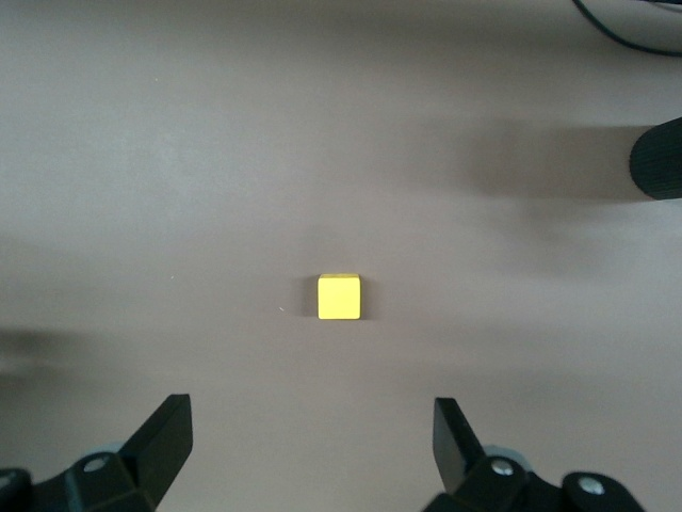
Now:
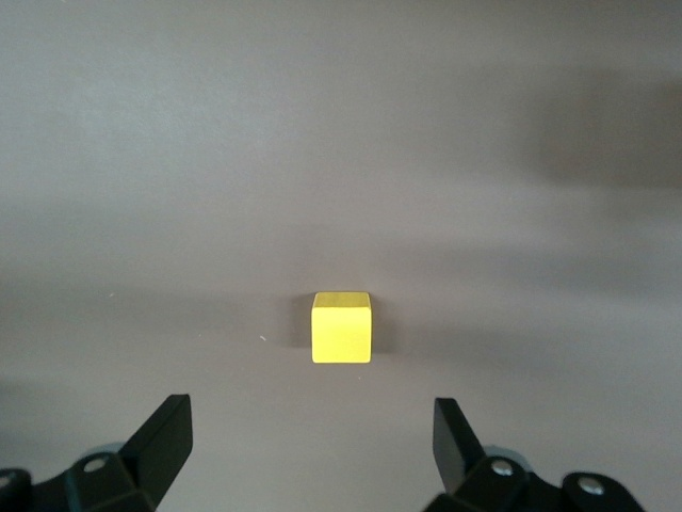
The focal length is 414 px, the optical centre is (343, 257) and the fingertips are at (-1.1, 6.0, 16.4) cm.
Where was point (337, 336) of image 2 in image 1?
[336, 299]
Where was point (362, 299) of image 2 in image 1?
[354, 275]
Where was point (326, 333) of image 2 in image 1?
[327, 297]
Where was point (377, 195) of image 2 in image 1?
[363, 205]
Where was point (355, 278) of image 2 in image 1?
[348, 264]
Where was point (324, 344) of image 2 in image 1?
[326, 305]
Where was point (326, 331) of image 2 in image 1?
[327, 296]
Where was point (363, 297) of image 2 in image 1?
[355, 275]
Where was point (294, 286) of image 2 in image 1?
[304, 269]
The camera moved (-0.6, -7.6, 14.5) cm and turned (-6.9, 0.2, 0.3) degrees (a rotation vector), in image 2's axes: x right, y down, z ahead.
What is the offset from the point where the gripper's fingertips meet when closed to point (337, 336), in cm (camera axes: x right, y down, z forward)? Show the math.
Same point in image 1: (336, 299)
Lens distortion: small
Corrected for the turn = (336, 299) rotated by (6.9, -0.2, -0.3) degrees = (335, 249)
Shift in y = 249 - 336 = -87 px
Pixels from centre = 249 - 257 = -8 px
Depth = (focal length * move down - pixels from centre * move ahead) / shift = (414 * (-7.6) - (-8) * 14.5) / (-87) = (-3146.4 - (-116)) / (-87) = -3030.4 / (-87) = 34.8 cm
Right of the camera = (x - centre x) * depth / focal length = (337 - 343) * 34.8 / 414 = -0.5 cm
Down from the camera = (y - centre y) * depth / focal length = (336 - 257) * 34.8 / 414 = 6.6 cm
From the fingertips = (right, down, depth) - fingertips = (-0.5, 6.6, 34.8) - (-1.1, 6.0, 16.4) = (0.6, 0.6, 18.4) cm
Would closing now pinch that exact spot? no
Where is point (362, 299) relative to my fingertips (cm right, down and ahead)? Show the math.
Same point in image 1: (354, 275)
Lens distortion: small
Corrected for the turn = (354, 275) rotated by (6.9, -0.2, -0.3) degrees = (353, 225)
Shift in y = 225 - 299 = -74 px
Pixels from centre = 225 - 257 = -32 px
Depth = (focal length * move down - pixels from centre * move ahead) / shift = (414 * (-7.6) - (-32) * 14.5) / (-74) = (-3146.4 - (-464)) / (-74) = -2682.4 / (-74) = 36.2 cm
Right of the camera = (x - centre x) * depth / focal length = (362 - 343) * 36.2 / 414 = 1.7 cm
Down from the camera = (y - centre y) * depth / focal length = (299 - 257) * 36.2 / 414 = 3.7 cm
From the fingertips = (right, down, depth) - fingertips = (1.7, 3.7, 36.2) - (-1.1, 6.0, 16.4) = (2.8, -2.3, 19.8) cm
Would closing now pinch that exact spot? no
